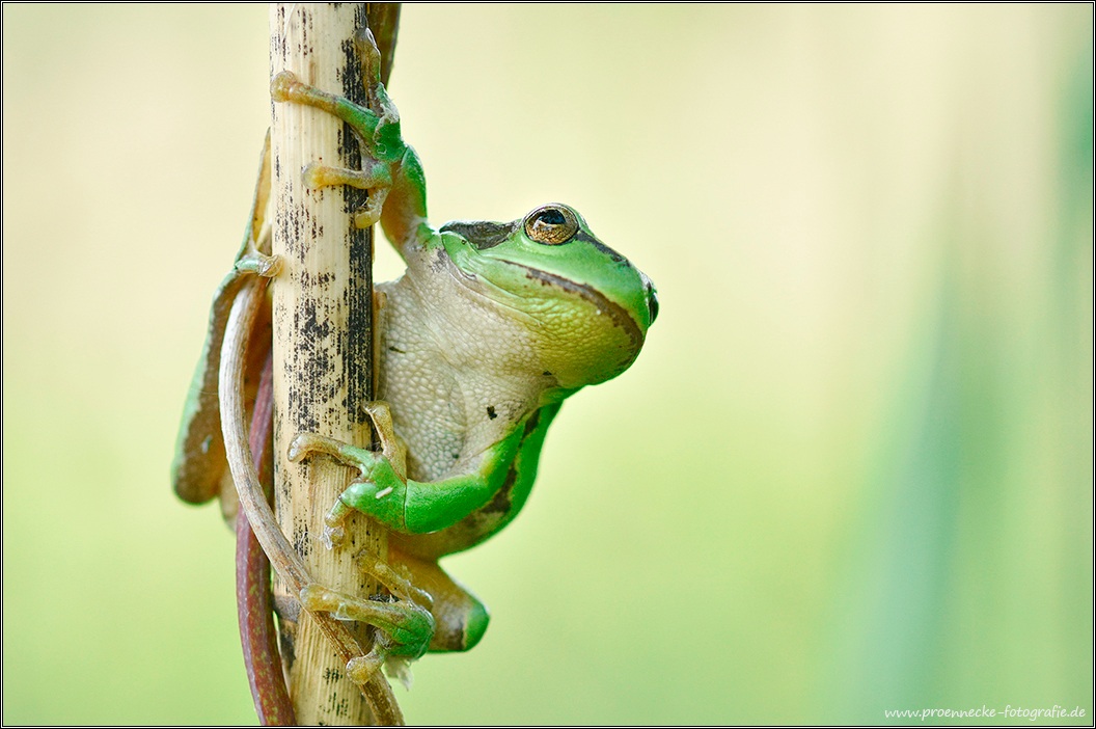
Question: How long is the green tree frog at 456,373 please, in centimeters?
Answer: 4.2

